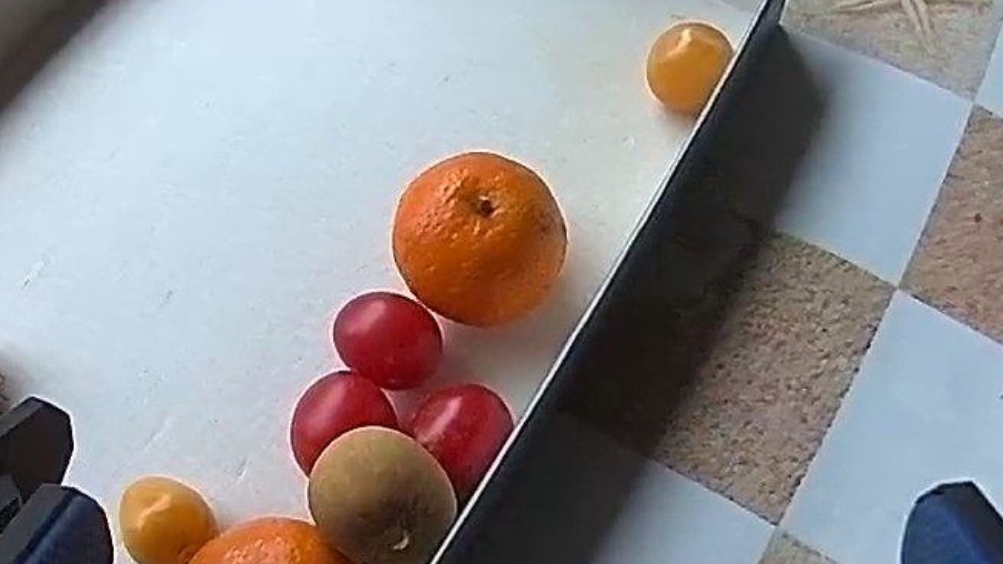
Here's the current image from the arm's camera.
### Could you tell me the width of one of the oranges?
about 38 millimetres

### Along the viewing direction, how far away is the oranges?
about 193 millimetres

